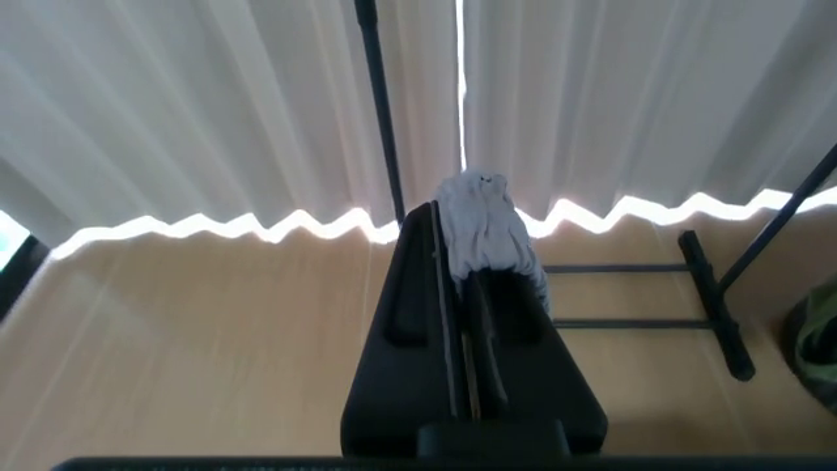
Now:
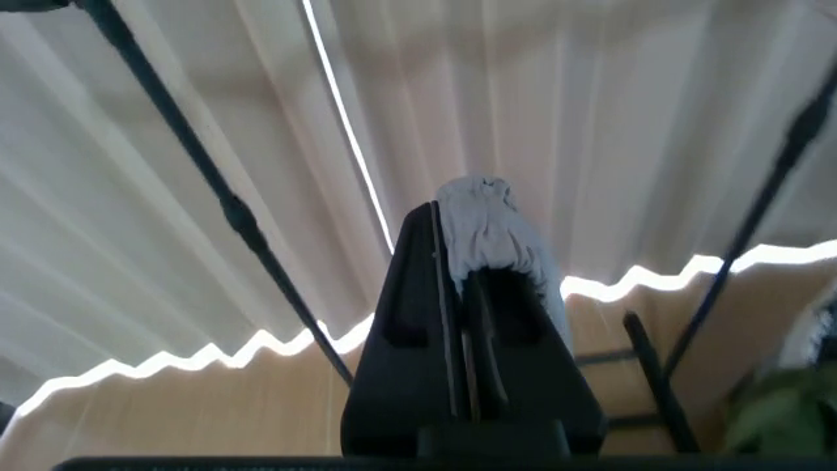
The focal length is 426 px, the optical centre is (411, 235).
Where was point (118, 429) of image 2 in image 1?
[151, 282]
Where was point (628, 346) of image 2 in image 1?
[681, 261]
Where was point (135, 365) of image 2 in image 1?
[170, 223]
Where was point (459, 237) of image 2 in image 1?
moved
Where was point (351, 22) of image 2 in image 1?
out of view
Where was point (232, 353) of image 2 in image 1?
[268, 226]
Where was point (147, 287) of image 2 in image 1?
[200, 130]
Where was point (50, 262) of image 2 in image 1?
[107, 82]
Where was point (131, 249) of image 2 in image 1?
[193, 78]
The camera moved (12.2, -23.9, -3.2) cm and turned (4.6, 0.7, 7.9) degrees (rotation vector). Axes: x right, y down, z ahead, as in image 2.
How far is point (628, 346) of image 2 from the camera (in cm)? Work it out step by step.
Match in image 1: (681, 261)
Lens distortion: small
With the camera's turn undone = (681, 261) rotated by (-4.6, -0.7, -7.9) degrees = (678, 258)
Parallax in y = 258 − 346 = -88 px
Pixels from centre = 258 − 235 = 23 px
Depth = (focal length × move down − pixels from centre × move ahead) / parallax = (426 × (-23.9) − 23 × (-3.2)) / (-88) = (-10181.4 − (-73.6)) / (-88) = -10107.8 / (-88) = 114.9 cm
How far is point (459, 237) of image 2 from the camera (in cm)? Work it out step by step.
Match in image 1: it moved, so can't triangulate
Estimated depth ≈ 12.7 cm
